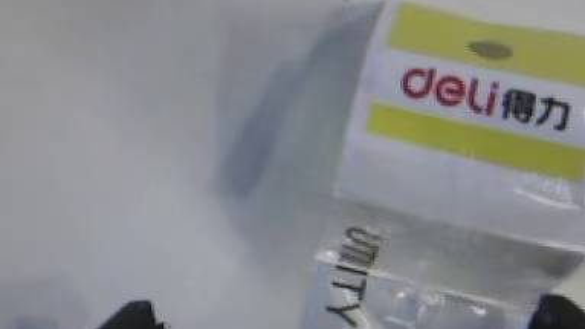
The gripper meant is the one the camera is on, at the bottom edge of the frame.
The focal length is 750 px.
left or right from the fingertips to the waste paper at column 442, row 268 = Right
